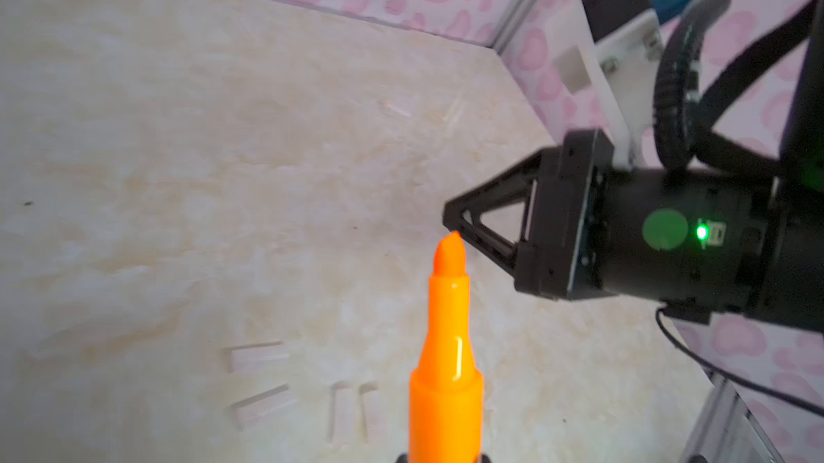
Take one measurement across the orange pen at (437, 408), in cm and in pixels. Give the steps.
Real size ≈ 1.4 cm
Edge pixels: (409, 408), (482, 410)
Size in the image = √((482 − 409)² + (410 − 408)²) = 73 px
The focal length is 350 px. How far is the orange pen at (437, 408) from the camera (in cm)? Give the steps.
Distance = focal length × real size ÷ size in the image = 350 × 1.4 ÷ 73 = 6.7 cm
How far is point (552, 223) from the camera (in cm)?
14.3
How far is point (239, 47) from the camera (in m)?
0.368
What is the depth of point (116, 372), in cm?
20.8
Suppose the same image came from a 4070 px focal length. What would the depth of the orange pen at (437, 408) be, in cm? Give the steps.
Distance = focal length × real size ÷ size in the image = 4070 × 1.4 ÷ 73 = 78.1 cm
